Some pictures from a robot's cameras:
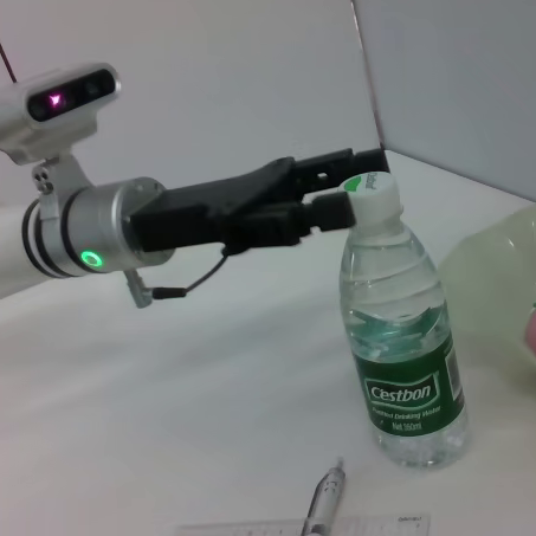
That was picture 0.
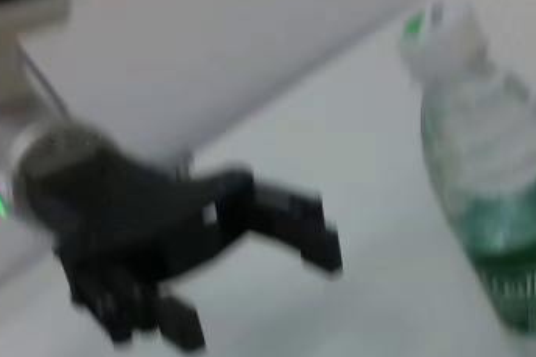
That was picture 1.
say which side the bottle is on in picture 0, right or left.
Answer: Right.
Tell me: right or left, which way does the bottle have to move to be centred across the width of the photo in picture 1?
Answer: Left.
